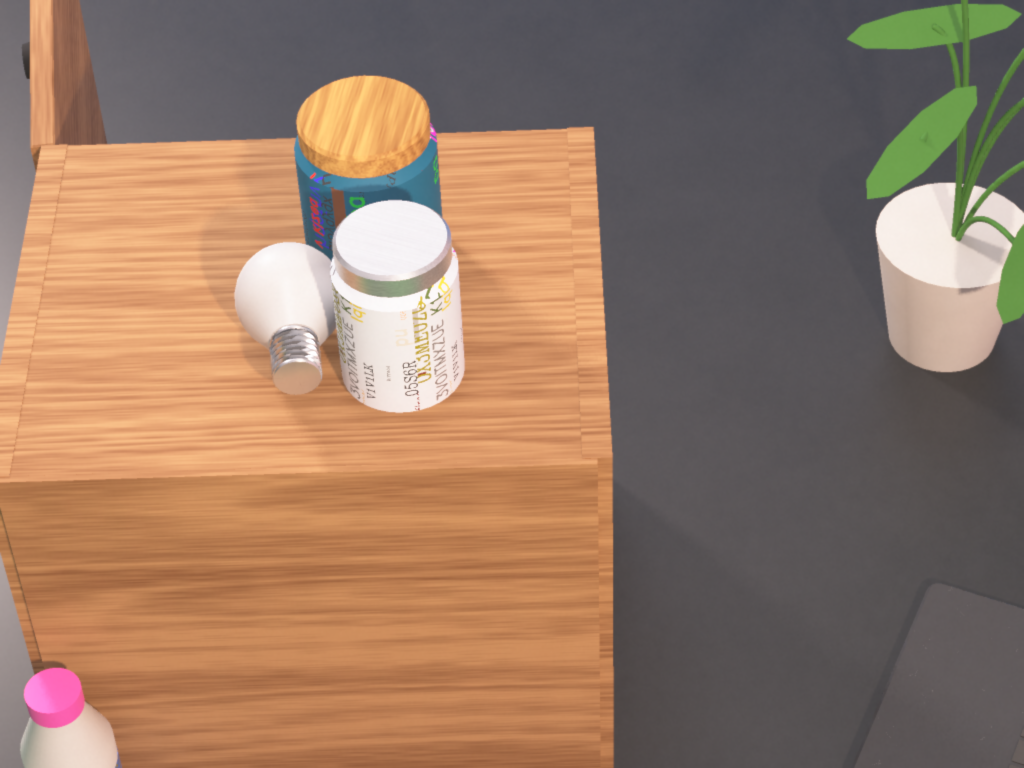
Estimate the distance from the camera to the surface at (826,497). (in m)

Estimated at 1.58 m.

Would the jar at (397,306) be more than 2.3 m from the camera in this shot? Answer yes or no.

No

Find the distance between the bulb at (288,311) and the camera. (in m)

1.23 m or so.

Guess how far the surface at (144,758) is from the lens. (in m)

Depth: 1.39 m.

